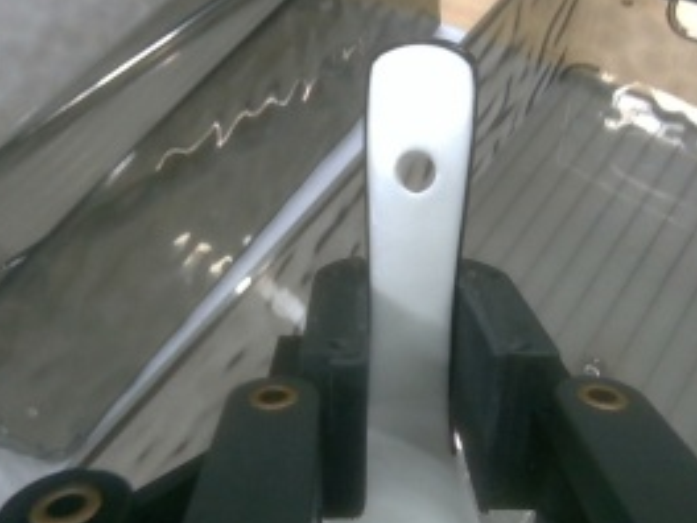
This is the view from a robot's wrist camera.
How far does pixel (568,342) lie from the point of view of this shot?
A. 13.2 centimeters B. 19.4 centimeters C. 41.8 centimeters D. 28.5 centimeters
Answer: B. 19.4 centimeters
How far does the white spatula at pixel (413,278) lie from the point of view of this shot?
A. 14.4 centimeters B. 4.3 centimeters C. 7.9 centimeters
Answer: C. 7.9 centimeters
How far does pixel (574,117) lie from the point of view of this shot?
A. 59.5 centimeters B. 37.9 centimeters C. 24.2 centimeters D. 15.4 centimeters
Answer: C. 24.2 centimeters
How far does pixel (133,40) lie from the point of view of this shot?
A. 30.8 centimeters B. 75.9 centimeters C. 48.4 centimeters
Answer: A. 30.8 centimeters
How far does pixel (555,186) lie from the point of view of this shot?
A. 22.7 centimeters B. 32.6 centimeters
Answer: A. 22.7 centimeters
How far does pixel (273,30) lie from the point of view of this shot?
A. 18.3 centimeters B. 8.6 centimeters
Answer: A. 18.3 centimeters
